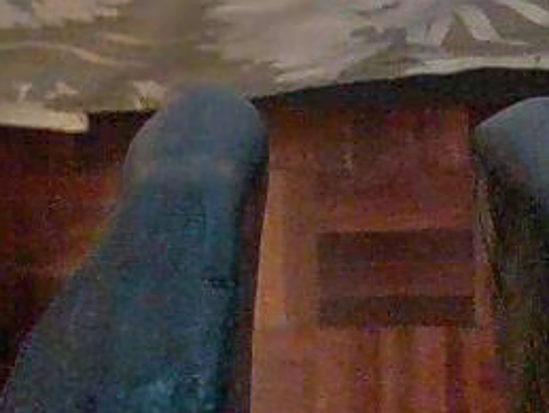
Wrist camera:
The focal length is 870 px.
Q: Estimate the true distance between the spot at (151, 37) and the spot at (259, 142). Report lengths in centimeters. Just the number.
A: 26.8
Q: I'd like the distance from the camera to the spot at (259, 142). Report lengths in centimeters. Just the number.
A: 9.5
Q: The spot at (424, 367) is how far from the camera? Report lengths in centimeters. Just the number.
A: 67.6
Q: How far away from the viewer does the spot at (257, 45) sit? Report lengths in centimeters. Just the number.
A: 36.5
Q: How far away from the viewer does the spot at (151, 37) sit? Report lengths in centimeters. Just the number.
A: 35.1
